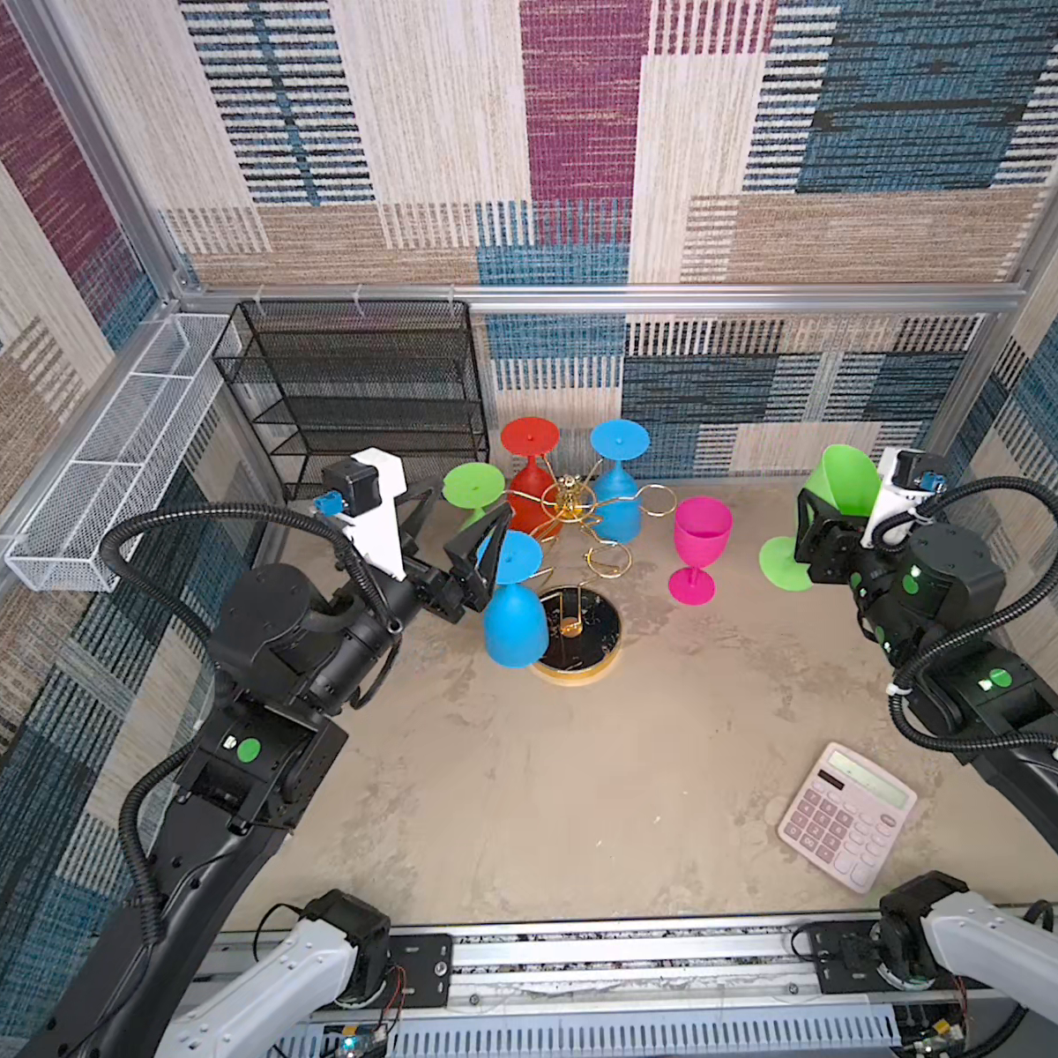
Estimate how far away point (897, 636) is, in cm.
55.4
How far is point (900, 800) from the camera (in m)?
0.836
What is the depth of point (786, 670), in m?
0.988
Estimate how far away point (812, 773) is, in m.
0.867
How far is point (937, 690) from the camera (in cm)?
51.0
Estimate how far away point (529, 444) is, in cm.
85.7
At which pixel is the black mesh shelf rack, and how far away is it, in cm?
(313, 383), 109.0 cm
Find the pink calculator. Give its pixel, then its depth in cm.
(845, 796), 85.3 cm
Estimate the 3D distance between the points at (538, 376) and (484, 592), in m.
0.652
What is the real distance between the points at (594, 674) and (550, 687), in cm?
6.9
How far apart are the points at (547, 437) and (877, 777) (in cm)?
60.2
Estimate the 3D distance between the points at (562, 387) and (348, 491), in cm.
72.0
